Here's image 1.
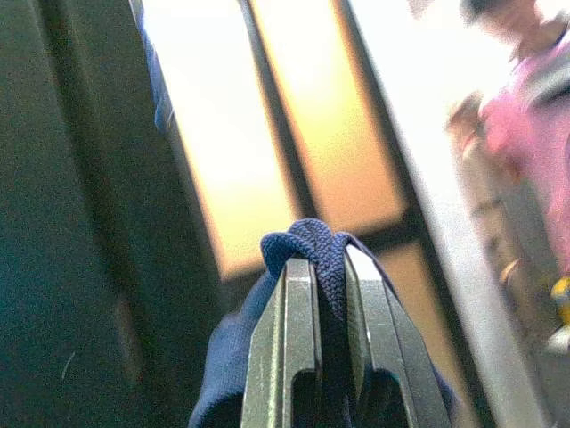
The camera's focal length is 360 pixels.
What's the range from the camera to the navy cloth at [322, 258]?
3.7 inches
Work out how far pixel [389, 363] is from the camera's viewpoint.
2.6 inches
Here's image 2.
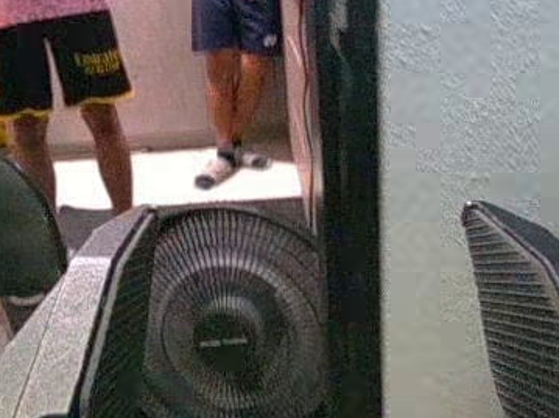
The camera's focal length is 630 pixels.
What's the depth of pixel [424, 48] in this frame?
14.9 inches
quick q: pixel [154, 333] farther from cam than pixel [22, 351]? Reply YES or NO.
YES
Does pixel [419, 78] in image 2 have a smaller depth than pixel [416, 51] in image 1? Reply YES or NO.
YES
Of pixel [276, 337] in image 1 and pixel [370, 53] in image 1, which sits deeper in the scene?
Pixel [370, 53] in image 1
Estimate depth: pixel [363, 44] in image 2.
15.0 inches
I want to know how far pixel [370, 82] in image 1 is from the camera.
40.6 inches
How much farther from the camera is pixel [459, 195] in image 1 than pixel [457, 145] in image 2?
24.2 inches
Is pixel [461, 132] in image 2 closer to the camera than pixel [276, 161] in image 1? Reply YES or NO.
YES
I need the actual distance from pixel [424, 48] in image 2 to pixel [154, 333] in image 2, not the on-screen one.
20.8 inches
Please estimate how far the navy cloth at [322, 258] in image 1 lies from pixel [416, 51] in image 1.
46.3 inches
